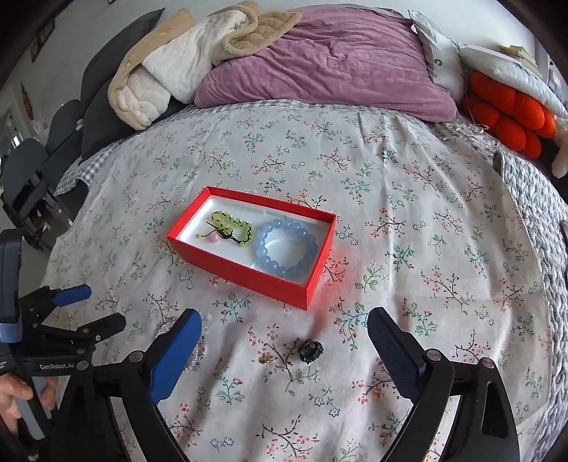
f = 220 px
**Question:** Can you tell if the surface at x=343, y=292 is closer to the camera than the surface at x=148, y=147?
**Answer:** Yes.

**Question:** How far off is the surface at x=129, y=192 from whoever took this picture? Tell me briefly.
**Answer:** 0.391 metres or so.

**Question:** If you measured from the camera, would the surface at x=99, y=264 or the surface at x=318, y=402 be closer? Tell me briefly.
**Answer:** It looks like the surface at x=318, y=402 is nearer.

